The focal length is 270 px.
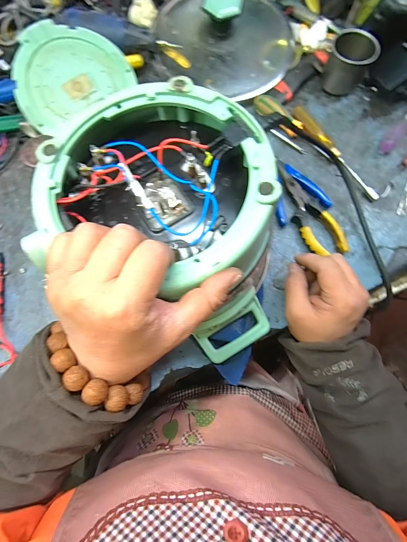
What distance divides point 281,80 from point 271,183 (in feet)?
1.125

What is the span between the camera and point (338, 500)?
0.247 meters

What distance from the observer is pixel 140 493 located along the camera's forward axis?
0.215 m

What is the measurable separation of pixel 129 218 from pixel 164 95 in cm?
12.4

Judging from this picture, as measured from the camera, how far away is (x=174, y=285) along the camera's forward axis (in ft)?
0.672

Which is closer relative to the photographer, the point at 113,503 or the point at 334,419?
the point at 113,503

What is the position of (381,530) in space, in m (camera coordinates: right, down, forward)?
(0.142, 0.207, 0.216)

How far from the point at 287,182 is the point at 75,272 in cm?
33.3

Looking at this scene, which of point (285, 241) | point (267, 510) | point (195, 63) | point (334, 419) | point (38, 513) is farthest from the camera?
point (195, 63)

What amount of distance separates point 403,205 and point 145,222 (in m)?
0.380

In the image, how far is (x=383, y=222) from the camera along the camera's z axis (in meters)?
0.394

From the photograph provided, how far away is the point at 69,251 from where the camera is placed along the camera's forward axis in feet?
0.607

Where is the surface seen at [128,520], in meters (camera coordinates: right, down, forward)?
(-0.054, 0.180, 0.195)

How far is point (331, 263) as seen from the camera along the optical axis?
29.7 centimetres

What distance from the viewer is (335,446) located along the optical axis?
32.4cm

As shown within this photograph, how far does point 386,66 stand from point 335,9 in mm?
152

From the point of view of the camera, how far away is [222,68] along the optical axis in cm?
44.5

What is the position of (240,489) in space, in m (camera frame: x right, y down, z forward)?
(0.030, 0.179, 0.221)

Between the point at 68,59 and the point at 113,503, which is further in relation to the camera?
the point at 68,59

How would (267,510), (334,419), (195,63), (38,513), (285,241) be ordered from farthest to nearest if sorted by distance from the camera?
1. (195,63)
2. (285,241)
3. (334,419)
4. (38,513)
5. (267,510)

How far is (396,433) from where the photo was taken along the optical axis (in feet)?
0.955

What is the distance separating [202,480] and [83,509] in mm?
96

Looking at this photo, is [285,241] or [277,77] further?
[277,77]
